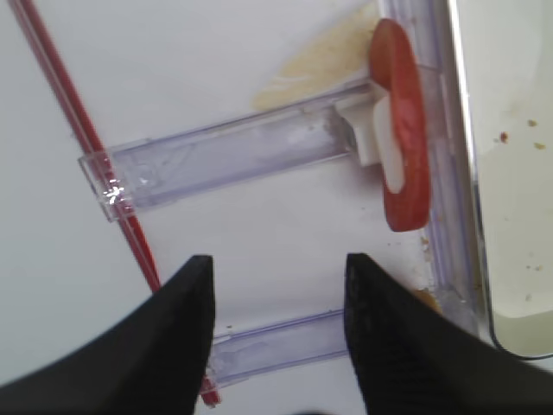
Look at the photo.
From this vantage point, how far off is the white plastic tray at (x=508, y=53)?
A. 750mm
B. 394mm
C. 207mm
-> C
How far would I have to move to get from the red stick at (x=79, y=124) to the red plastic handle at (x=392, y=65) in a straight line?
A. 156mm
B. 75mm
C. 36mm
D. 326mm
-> A
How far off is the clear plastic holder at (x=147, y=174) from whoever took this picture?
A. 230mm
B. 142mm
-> A
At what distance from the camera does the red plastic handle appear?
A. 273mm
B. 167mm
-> B
